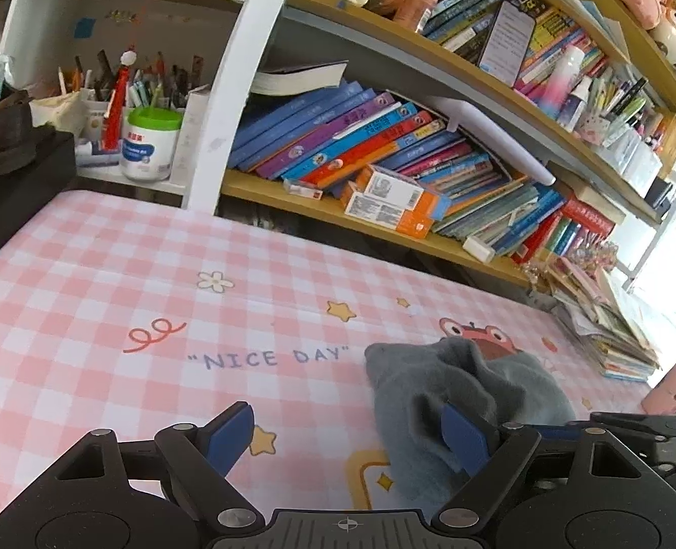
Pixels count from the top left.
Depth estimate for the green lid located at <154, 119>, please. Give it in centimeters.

The image puts the green lid located at <154, 119> at a depth of 46 centimetres.

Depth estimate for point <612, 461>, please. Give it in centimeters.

The image puts point <612, 461> at a depth of 7 centimetres.

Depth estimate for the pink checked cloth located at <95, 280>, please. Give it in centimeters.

The image puts the pink checked cloth located at <95, 280> at a depth of 30 centimetres.

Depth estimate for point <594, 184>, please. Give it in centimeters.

The image puts point <594, 184> at a depth of 67 centimetres.

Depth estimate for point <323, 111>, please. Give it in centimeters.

The image puts point <323, 111> at a depth of 53 centimetres.

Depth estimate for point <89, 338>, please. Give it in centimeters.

The image puts point <89, 338> at a depth of 25 centimetres.

